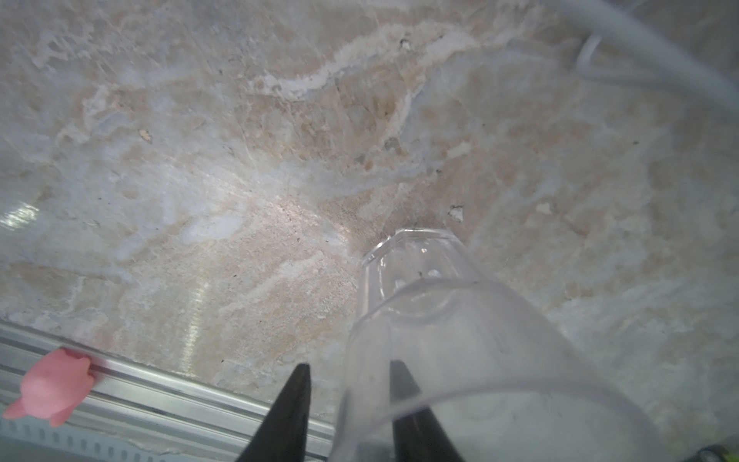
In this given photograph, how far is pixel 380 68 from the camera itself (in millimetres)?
107

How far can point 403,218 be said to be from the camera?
0.133 m

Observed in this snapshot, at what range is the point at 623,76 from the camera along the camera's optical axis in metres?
0.105

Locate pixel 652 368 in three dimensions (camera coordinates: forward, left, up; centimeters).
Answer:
(17.2, -20.2, -8.5)

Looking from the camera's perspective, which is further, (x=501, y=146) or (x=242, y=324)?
(x=242, y=324)

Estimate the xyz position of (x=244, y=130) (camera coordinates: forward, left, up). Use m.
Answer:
(0.118, 0.048, 0.043)

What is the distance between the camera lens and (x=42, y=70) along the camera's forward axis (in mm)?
110

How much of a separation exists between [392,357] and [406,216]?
0.226 ft

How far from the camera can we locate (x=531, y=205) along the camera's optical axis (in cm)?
12.9

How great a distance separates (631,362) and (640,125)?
149mm

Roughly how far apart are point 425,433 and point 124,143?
161 mm

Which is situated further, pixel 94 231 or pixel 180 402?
pixel 180 402

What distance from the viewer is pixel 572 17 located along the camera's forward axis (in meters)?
0.098

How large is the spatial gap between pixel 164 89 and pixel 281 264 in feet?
0.304

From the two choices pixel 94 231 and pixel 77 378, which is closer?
pixel 94 231

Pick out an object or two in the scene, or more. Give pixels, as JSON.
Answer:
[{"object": "clear glass", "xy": [459, 328]}]

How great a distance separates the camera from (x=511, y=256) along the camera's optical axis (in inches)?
5.54

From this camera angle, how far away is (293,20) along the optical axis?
101mm
